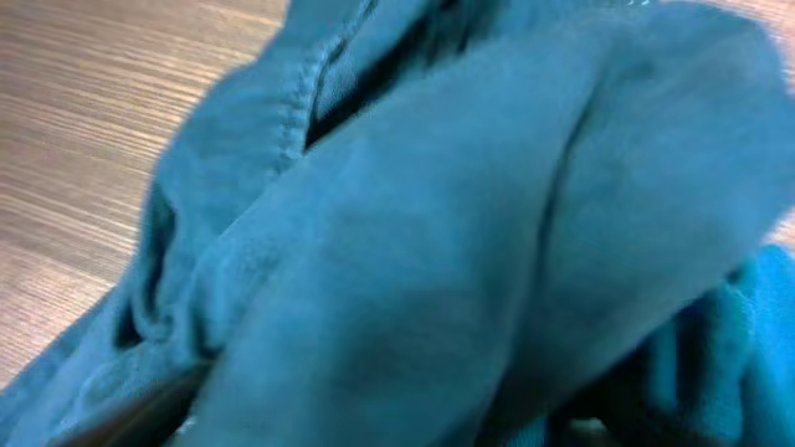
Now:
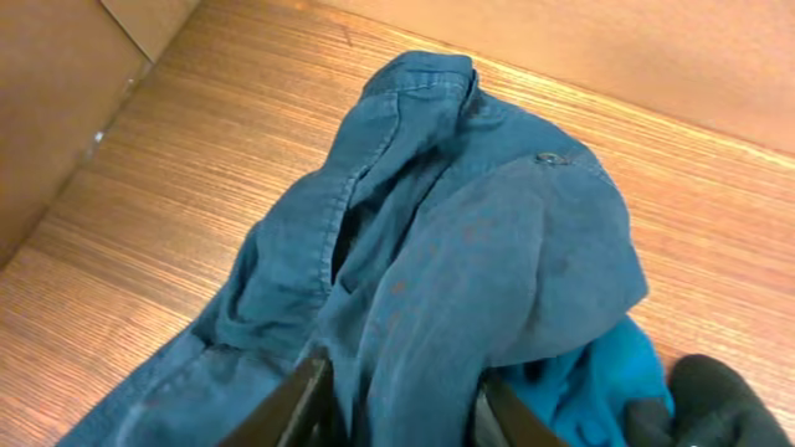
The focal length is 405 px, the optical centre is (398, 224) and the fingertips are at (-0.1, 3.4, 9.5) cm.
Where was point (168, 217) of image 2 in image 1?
[57, 135]
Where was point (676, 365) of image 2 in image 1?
out of view
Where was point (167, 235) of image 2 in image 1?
[59, 161]
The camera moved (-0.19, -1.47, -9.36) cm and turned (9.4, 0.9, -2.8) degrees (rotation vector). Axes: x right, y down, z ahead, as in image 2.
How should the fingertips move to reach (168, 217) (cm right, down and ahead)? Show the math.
Match in image 1: (57, 135)
Lens distortion: small
Corrected for the turn = (57, 135) rotated by (-9.4, -0.9, 2.8) degrees = (58, 186)
Shift in x = 58 - 168 = -110 px
Pixels from centre = 58 - 398 = -340 px
Depth = (focal length * move right - pixels from centre * move ahead) / shift = (405 * (-0.19) - (-340) * (-9.36)) / (-110) = (-76.95 - 3182.4) / (-110) = -3259.35 / (-110) = 29.6 cm
Right of the camera ≈ -17.0 cm
Down from the camera ≈ -0.5 cm
From the fingertips = (right, down, depth) - fingertips = (-17.0, -0.5, 29.6) - (-0.1, 3.4, 9.5) = (-16.9, -3.9, 20.1) cm
Would closing now pinch that exact spot? no
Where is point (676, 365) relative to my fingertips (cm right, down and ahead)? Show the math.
Match in image 1: out of view, so can't triangulate
Depth by eye ≈ 24.3 cm
Right of the camera ≈ 17.0 cm
Down from the camera ≈ 8.6 cm
From the fingertips = (right, down, depth) - fingertips = (17.0, 8.6, 24.3) - (-0.1, 3.4, 9.5) = (17.1, 5.2, 14.8) cm
Would closing now pinch that exact spot? no
